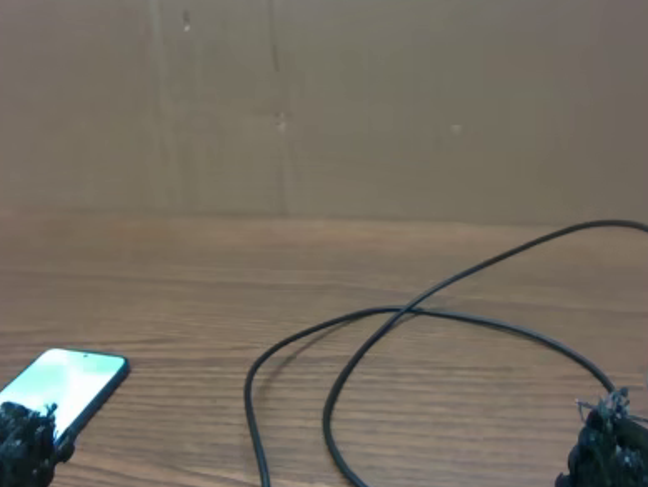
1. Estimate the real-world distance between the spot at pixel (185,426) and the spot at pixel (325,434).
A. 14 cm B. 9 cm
B. 9 cm
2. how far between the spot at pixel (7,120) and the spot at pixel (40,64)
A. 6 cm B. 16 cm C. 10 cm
C. 10 cm
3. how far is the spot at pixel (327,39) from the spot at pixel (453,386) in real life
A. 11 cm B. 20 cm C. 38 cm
C. 38 cm
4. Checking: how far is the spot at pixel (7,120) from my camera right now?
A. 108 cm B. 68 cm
B. 68 cm
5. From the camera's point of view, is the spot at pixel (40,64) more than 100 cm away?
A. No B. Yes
A. No
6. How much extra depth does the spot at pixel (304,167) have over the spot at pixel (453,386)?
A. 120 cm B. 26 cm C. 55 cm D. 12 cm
B. 26 cm
